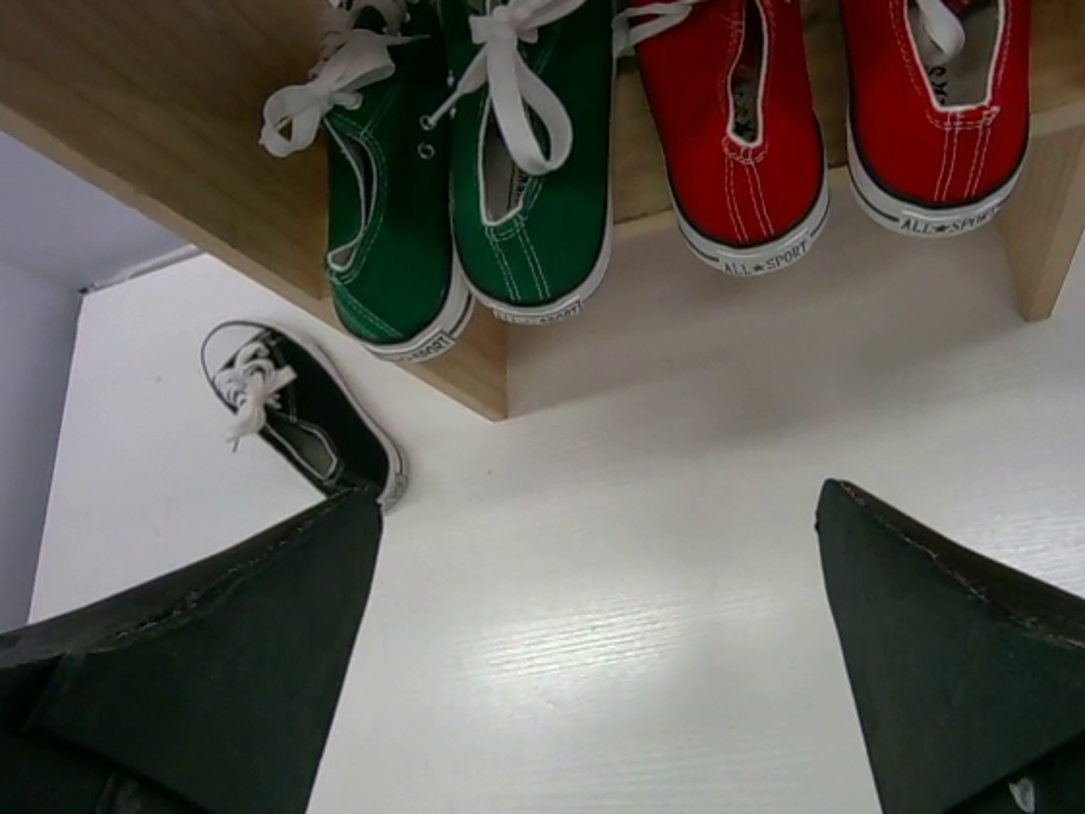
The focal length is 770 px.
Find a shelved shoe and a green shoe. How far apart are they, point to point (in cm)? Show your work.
Shelved shoe: pixel (935, 4), depth ≈ 25.6 cm
Green shoe: pixel (527, 4), depth ≈ 28.9 cm
Offset across the image ≈ 14.3 cm
Depth offset = 28.9 − 25.6 = 3.3 cm
Distance = √(offset across the image² + depth offset²) = √(14.3² + 3.3²) = 14.7 cm
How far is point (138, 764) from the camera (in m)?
0.076
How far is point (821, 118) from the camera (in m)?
0.323
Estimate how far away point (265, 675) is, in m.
0.102
